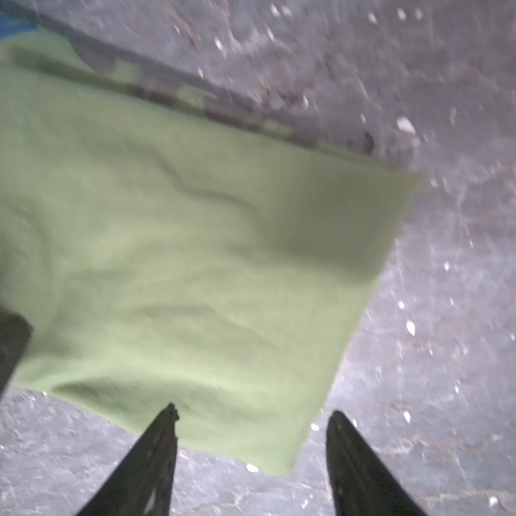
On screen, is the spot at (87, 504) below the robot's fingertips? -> Yes
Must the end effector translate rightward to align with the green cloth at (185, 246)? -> No
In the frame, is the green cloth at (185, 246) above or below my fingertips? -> Above
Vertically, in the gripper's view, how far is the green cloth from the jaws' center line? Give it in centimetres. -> Up 3 centimeters
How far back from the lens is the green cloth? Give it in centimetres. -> 15 centimeters
